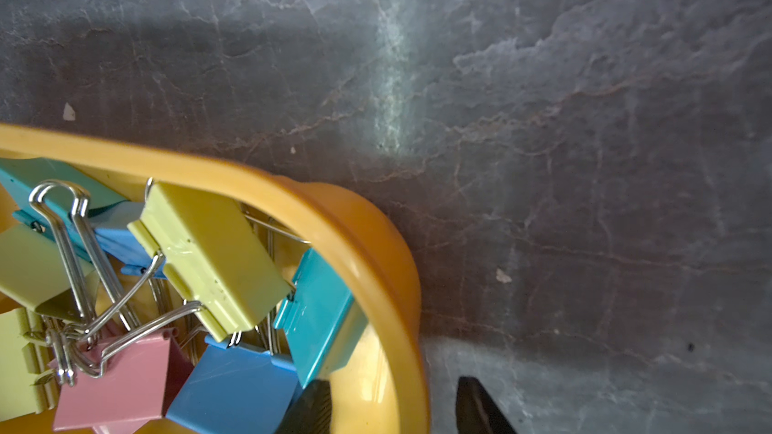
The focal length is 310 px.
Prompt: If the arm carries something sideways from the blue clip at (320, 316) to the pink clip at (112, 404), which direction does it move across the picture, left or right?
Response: Left

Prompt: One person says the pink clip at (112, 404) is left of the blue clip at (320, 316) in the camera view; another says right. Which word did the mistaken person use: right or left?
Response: Right

